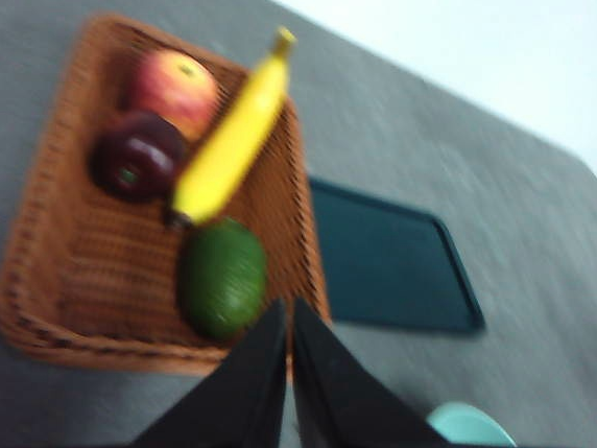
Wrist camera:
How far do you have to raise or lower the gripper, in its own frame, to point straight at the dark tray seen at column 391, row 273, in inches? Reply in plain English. The TCP, moving up or down in the gripper's own frame to center on the dark tray seen at column 391, row 273, needs to go 6.7 inches down.
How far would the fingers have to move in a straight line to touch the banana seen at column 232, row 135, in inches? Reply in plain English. The banana seen at column 232, row 135 is located 11.0 inches from the end effector's fingertips.
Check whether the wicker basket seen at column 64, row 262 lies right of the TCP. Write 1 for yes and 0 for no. 0
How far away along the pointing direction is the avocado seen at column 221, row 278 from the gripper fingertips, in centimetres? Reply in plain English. To be level with the avocado seen at column 221, row 278, the gripper must still advance 15.8 centimetres.
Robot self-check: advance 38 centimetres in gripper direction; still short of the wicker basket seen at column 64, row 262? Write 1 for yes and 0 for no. 0
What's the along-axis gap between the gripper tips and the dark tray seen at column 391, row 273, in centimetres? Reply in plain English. Counting only the direction the gripper points, the dark tray seen at column 391, row 273 is ahead of the jaw tips by 32.5 centimetres.
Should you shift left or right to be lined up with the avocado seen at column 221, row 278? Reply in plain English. Aligning the TCP with the avocado seen at column 221, row 278 requires a shift to the left.
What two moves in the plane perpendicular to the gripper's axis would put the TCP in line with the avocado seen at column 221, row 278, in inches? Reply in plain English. To line the gripper up with the avocado seen at column 221, row 278 in its own frame, it should move 1.7 inches to the left and 3.2 inches down.
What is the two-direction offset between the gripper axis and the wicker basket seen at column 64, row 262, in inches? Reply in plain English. The alignment correction needed for the wicker basket seen at column 64, row 262 in the gripper's own frame is 5.5 inches to the left and 2.7 inches down.
